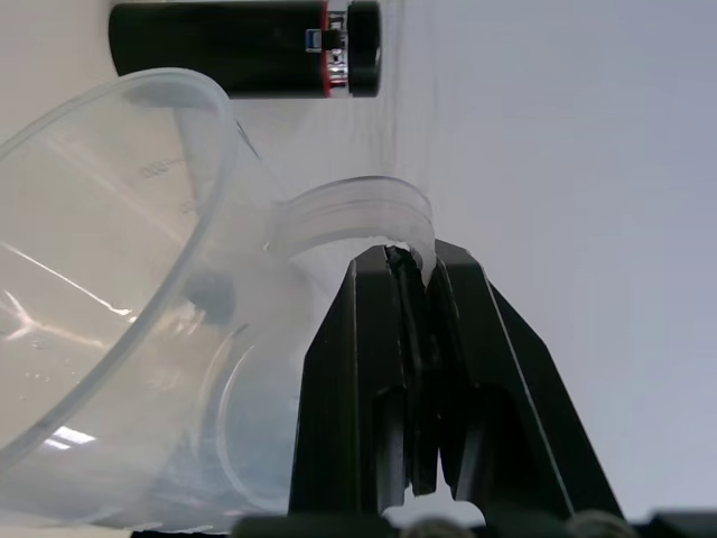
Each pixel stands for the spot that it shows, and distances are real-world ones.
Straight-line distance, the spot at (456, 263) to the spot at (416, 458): 1.2 inches.
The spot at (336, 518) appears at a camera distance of 2.1 inches.
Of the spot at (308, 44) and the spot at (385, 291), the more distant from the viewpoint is the spot at (308, 44).
